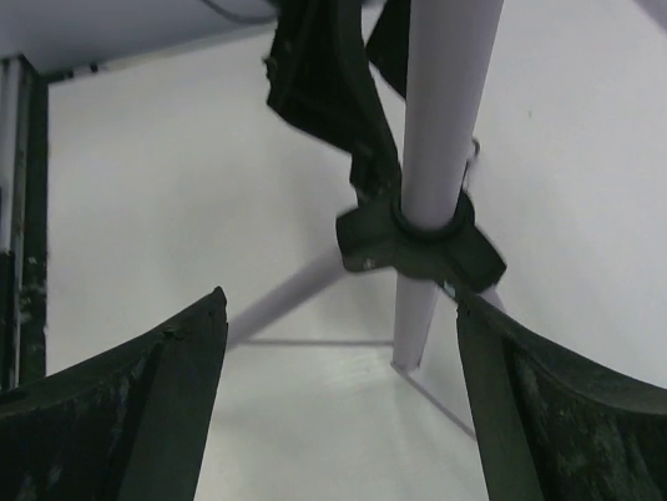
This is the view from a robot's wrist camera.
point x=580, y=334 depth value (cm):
39
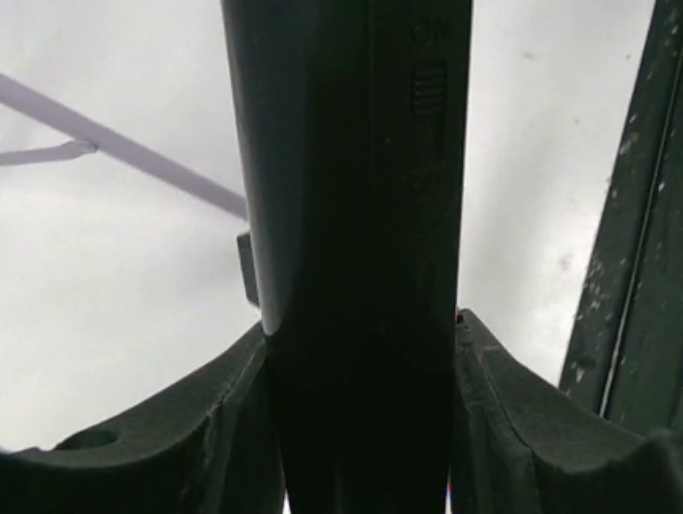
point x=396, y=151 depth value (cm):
9
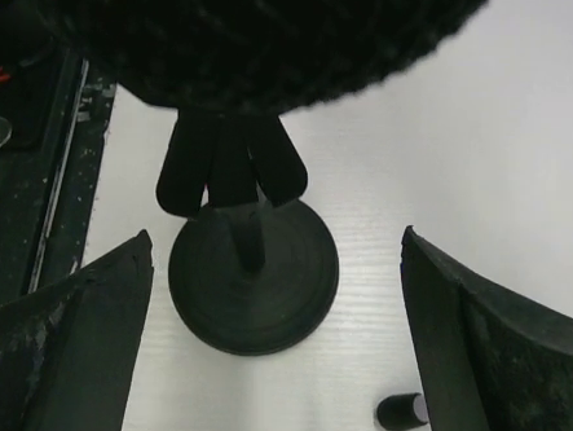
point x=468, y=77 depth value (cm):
40
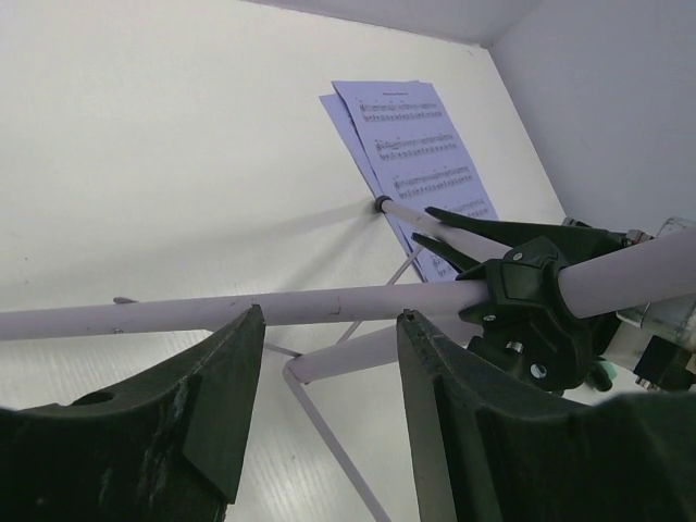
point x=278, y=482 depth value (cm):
32
